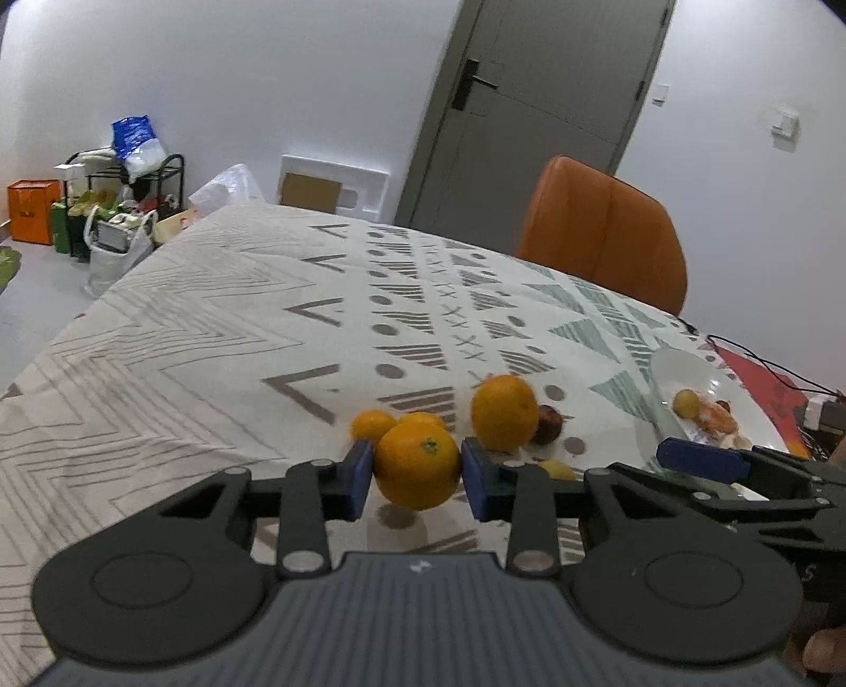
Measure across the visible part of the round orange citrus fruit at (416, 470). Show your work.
Actual span ≈ 3.2 cm
Edge pixels: (416, 422), (416, 510)
Span in pixels = 510 − 422 = 88 px
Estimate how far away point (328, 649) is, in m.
0.040
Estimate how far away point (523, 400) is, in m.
0.212
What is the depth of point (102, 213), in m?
1.119
